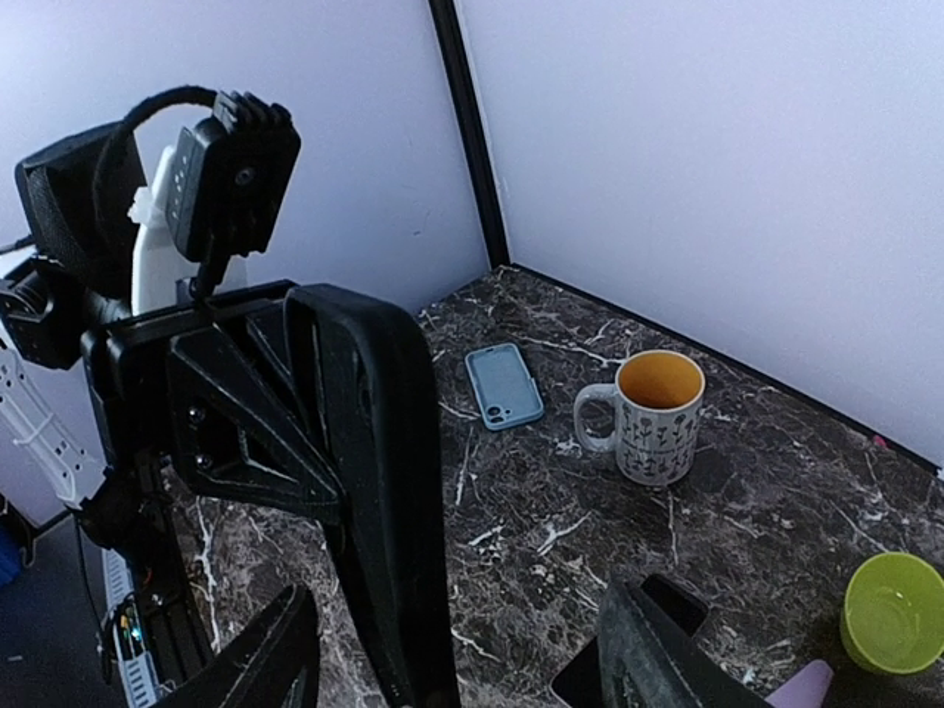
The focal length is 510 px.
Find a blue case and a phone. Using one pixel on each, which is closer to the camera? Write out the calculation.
Blue case: at (503, 384), depth ≈ 67.0 cm
Phone: at (578, 686), depth ≈ 34.8 cm
Comparison: 34.8 < 67.0
Answer: phone
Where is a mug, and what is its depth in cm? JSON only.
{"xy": [657, 391], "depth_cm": 50.0}
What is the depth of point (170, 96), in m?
0.13
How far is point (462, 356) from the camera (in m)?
0.75
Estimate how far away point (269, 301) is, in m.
0.19
